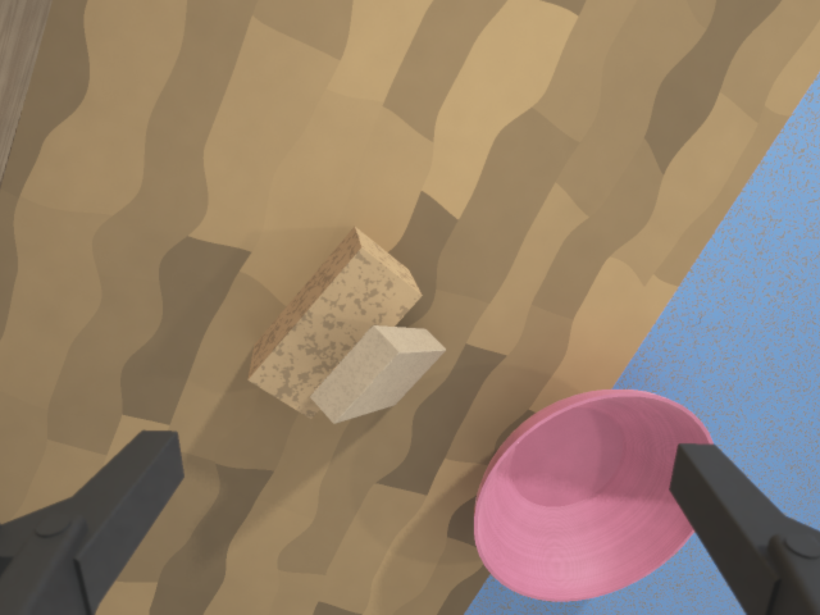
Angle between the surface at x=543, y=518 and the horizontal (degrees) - 41 degrees
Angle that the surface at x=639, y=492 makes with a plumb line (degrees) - 45 degrees
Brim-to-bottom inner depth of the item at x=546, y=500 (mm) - 44 millimetres
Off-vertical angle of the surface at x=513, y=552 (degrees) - 37 degrees
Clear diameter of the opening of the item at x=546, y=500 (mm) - 148 millimetres
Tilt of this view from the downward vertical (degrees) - 24 degrees
